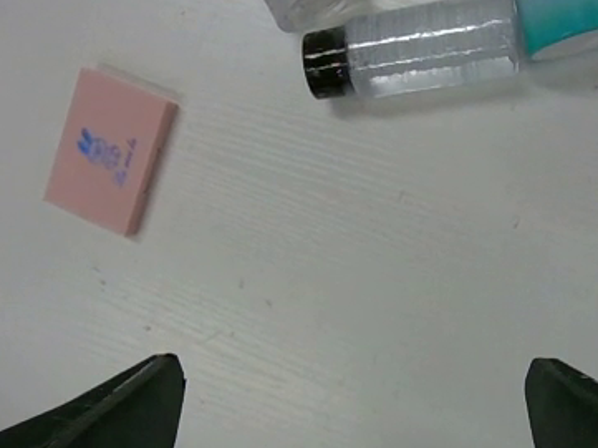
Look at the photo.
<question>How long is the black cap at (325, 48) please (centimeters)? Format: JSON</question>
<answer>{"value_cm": 2.7}</answer>
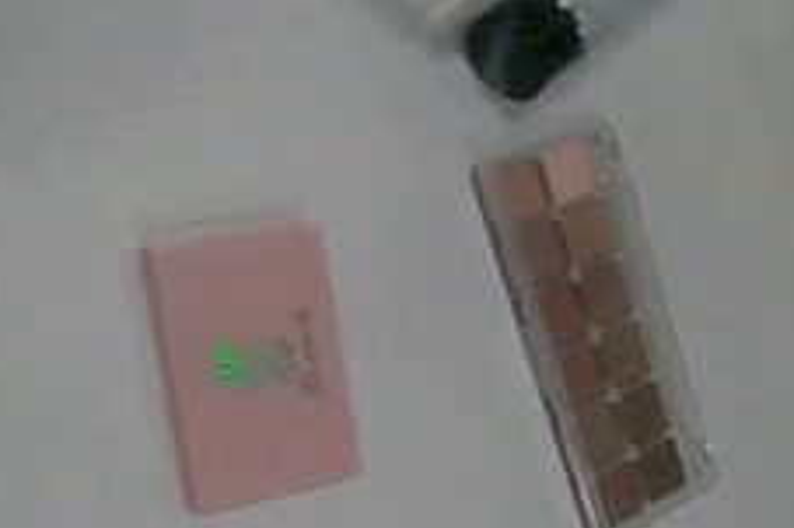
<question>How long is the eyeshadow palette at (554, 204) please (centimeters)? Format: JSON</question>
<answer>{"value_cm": 12.7}</answer>
